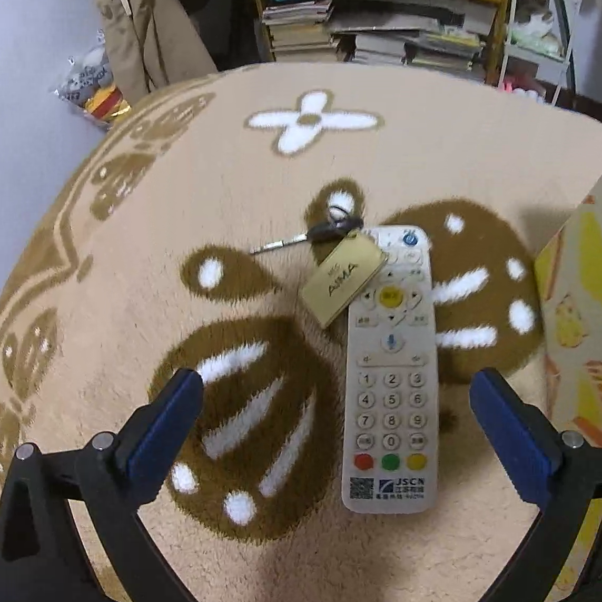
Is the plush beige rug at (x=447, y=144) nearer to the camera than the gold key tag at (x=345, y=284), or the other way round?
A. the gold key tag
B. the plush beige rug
A. the gold key tag

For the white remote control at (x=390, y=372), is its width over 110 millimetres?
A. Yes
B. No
B. No

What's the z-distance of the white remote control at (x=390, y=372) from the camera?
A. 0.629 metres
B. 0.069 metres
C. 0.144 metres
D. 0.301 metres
C. 0.144 metres

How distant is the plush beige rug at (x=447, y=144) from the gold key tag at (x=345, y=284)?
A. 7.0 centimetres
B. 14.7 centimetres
B. 14.7 centimetres

